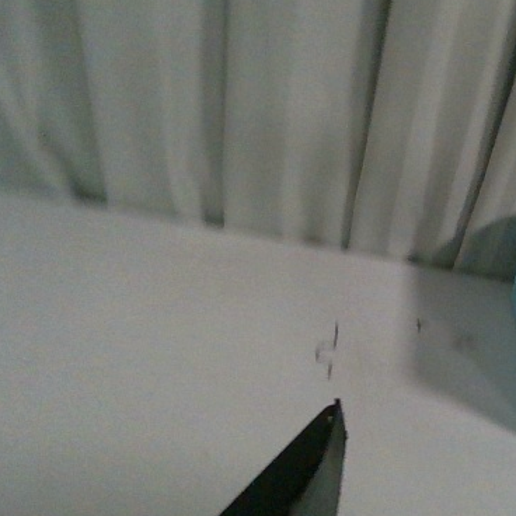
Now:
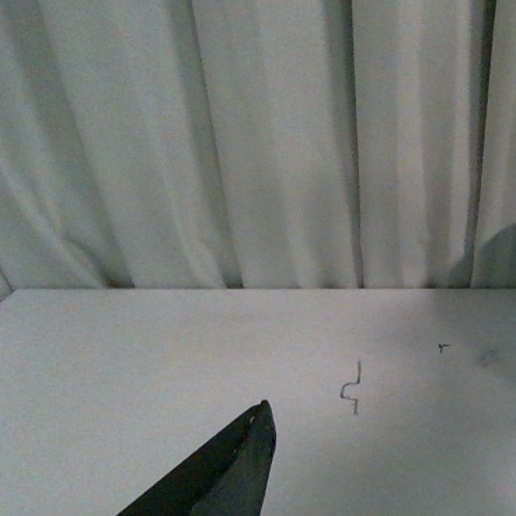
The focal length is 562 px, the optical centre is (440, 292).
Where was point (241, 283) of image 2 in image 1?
[222, 220]
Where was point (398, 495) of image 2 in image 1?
[365, 465]
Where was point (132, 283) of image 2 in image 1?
[104, 199]
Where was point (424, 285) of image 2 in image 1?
[408, 258]
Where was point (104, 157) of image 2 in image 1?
[103, 66]
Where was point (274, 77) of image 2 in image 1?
[302, 21]
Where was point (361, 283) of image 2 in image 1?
[345, 245]
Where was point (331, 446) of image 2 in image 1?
[302, 406]
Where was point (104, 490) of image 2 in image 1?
[62, 415]
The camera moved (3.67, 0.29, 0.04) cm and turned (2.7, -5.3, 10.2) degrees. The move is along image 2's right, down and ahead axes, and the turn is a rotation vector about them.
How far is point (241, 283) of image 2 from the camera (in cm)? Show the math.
Same point in image 1: (222, 220)
Lens distortion: small
Without the rotation = (222, 220) rotated by (-2.7, 5.3, -10.2) degrees = (274, 282)
Disparity in x = 274 - 241 = 33 px
Pixels from centre = 274 - 440 = -166 px
Depth = (focal length × move right - pixels from centre × move ahead) / disparity = (562 × 3.67 - (-166) × 0.04) / 33 = (2062.54 - (-6.64)) / 33 = 2069.18 / 33 = 62.7 cm
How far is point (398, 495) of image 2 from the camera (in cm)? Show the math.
Same point in image 1: (365, 465)
Lens distortion: small
Without the rotation = (365, 465) rotated by (-2.7, 5.3, -10.2) degrees = (451, 499)
Disparity in x = 451 - 398 = 53 px
Pixels from centre = 451 - 440 = 11 px
Depth = (focal length × move right - pixels from centre × move ahead) / disparity = (562 × 3.67 - 11 × 0.04) / 53 = (2062.54 - 0.44) / 53 = 2062.1 / 53 = 38.9 cm
